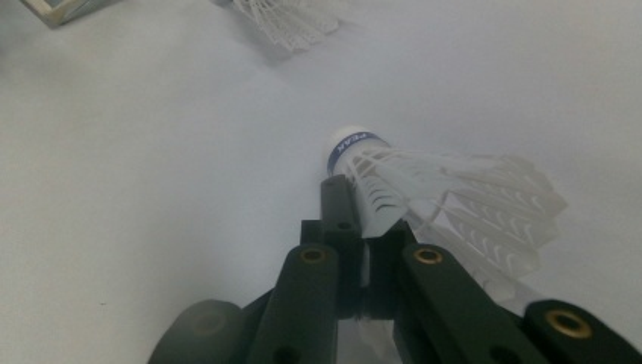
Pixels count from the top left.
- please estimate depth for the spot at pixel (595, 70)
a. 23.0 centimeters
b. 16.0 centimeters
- b. 16.0 centimeters
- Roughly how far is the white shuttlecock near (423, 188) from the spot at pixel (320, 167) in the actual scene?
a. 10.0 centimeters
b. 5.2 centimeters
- b. 5.2 centimeters
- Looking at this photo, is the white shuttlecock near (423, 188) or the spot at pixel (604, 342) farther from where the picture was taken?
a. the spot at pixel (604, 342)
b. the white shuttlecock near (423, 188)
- b. the white shuttlecock near (423, 188)
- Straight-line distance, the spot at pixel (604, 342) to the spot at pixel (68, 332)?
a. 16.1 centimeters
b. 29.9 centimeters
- a. 16.1 centimeters
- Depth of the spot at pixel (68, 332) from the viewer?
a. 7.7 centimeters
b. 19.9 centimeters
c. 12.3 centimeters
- c. 12.3 centimeters
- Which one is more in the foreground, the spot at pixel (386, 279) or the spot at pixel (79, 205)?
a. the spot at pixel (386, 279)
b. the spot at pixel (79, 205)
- a. the spot at pixel (386, 279)
